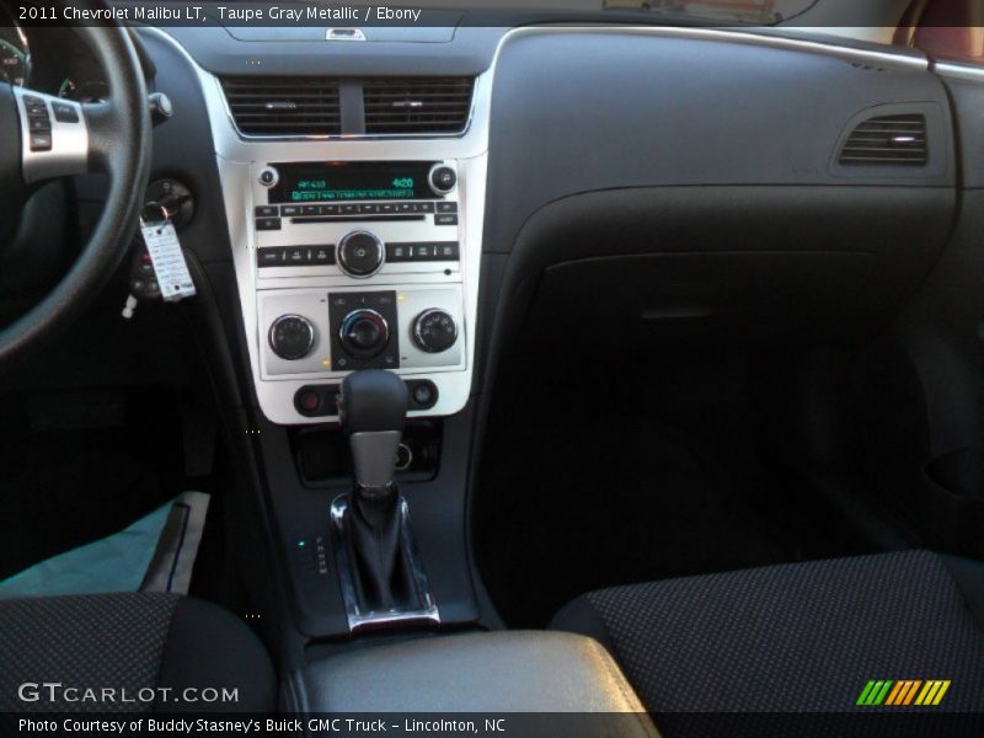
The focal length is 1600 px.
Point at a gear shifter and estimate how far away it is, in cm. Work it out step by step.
Position in the image: (378, 499)
Edges: (370, 369), (388, 618)
Span in the image = sqrt((388 - 370)^2 + (618 - 369)^2) = 250 px
True span: about 23.6 cm
Depth = focal length * true span / span in the image = 1600 * 23.6 / 250 = 151.0 cm
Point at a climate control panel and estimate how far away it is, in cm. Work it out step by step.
Position in the image: (361, 331)
Edges: (265, 333), (461, 324)
Span in the image = sqrt((461 - 265)^2 + (333 - 324)^2) = 196 px
True span: about 19.3 cm
Depth = focal length * true span / span in the image = 1600 * 19.3 / 196 = 157.6 cm
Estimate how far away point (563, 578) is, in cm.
186.0
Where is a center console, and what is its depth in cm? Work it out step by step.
Position in the image: (354, 258)
Edges: (330, 138), (411, 416)
Span in the image = sqrt((411 - 330)^2 + (416 - 138)^2) = 290 px
True span: about 28.3 cm
Depth = focal length * true span / span in the image = 1600 * 28.3 / 290 = 156.1 cm
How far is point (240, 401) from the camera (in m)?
1.595
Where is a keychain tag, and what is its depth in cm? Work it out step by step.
Position in the image: (166, 256)
Edges: (150, 207), (181, 299)
Span in the image = sqrt((181 - 150)^2 + (299 - 207)^2) = 97 px
True span: about 9.1 cm
Depth = focal length * true span / span in the image = 1600 * 9.1 / 97 = 150.1 cm
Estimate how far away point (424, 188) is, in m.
1.567
